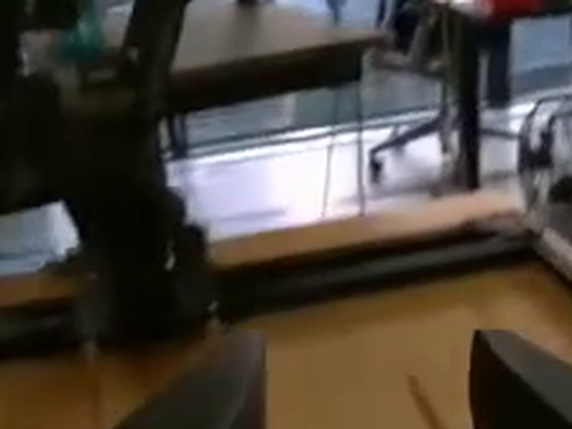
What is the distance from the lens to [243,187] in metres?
3.19

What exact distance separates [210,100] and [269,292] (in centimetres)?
40.8

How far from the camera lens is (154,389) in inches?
25.70

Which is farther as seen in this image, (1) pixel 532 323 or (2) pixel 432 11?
(2) pixel 432 11

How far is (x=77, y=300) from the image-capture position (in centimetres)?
75.2

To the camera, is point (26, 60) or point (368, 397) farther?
point (368, 397)

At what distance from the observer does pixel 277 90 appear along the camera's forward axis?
1120mm

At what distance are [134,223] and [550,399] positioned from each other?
63.6 cm

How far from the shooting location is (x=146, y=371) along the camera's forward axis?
677mm

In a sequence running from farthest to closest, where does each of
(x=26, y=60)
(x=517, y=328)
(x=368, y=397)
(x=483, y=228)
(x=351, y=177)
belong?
(x=351, y=177) → (x=483, y=228) → (x=517, y=328) → (x=368, y=397) → (x=26, y=60)

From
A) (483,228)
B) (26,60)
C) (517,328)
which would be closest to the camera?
(26,60)

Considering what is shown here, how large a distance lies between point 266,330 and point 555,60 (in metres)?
3.02

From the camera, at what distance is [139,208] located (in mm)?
693

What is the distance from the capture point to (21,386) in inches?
26.42

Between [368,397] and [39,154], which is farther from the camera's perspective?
[368,397]

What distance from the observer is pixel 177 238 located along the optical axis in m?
0.74

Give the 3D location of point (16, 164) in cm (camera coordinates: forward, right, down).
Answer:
(46.2, -14.9, -2.7)

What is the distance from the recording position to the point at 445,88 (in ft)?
9.14

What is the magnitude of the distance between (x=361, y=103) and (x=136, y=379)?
284.8 cm

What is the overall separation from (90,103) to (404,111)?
2.72 meters

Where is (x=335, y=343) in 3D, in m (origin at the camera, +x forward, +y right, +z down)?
(0.688, 0.041, 0.107)

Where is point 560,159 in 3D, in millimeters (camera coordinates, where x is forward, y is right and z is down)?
(2909, 962, -192)

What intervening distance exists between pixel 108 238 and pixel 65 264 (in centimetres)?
15.8
